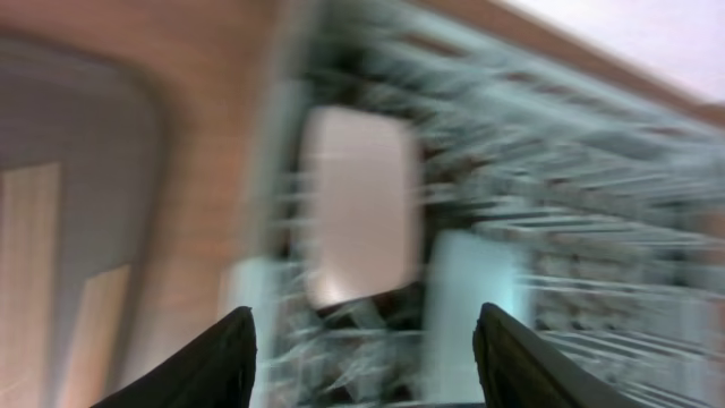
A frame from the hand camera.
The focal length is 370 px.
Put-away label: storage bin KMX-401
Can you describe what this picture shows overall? A blurry, tilted view looks down on a pale grey-green rack or basket with slatted sides, with a pale pinkish rounded block and a pale blue-green block in it. To the left is a dark grey object with light tan strips, and the surface around is brown. Two black gripper fingertips show at the bottom edge.
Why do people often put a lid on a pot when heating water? A lid keeps heat and steam in, so the water boils sooner.
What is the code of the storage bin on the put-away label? The storage bin code is KMX-401.
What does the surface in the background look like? Brown, wood-like surface
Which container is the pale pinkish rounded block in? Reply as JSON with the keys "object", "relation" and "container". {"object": "pale pinkish rounded block", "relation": "in", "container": "pale grey-green slatted rack or basket"}
What's the sideways correction so the jaws line up with the point seen at (x=470, y=296) in inches? Reply in plain English. I'd say 2.7 inches right.
